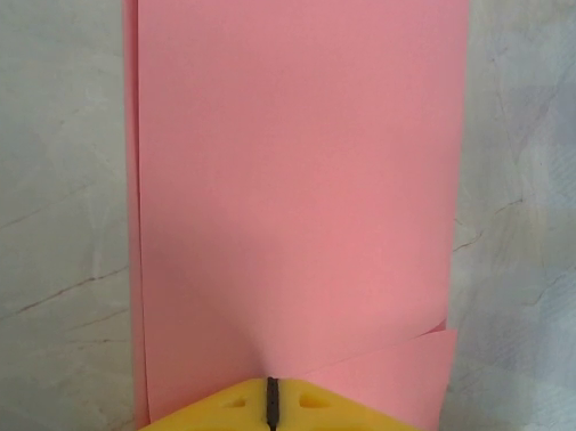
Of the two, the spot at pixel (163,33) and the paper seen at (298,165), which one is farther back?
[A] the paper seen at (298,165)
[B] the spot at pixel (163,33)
A
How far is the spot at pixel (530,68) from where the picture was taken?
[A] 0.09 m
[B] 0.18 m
B
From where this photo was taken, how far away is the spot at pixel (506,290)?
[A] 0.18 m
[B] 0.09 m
A
